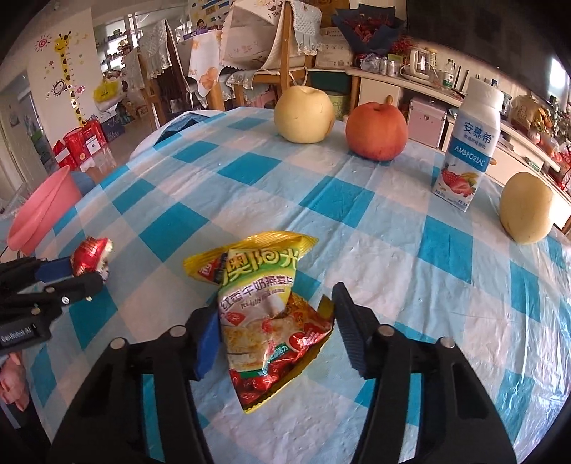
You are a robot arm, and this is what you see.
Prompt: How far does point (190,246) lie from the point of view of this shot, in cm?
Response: 16.7

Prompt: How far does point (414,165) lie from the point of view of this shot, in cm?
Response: 22.9

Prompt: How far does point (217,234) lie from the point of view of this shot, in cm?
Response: 17.4

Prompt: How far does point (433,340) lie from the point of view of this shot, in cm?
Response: 10.2

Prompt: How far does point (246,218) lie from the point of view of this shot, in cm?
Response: 18.4

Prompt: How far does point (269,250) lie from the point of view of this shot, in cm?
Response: 10.9

